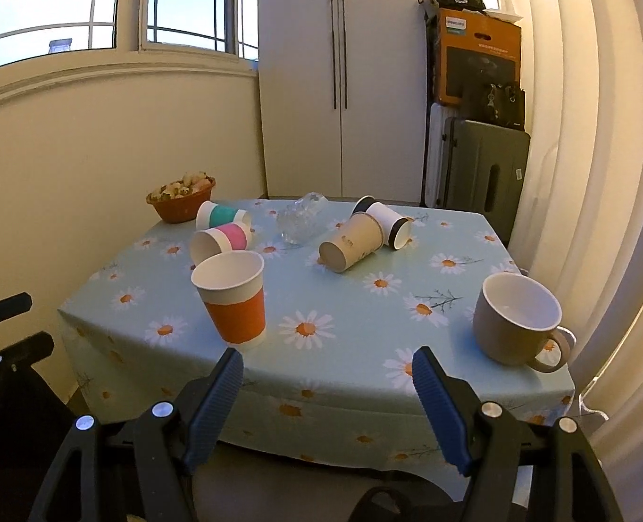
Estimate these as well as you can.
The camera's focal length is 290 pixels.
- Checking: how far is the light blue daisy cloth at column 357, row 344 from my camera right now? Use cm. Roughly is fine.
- 30 cm.
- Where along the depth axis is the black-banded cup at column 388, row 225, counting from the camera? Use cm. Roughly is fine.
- 46 cm.
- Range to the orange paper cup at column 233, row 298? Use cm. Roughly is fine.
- 26 cm.
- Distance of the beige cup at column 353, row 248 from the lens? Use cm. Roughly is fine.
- 41 cm.
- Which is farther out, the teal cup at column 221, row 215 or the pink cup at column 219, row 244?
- The teal cup.
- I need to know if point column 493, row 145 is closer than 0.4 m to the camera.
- No.
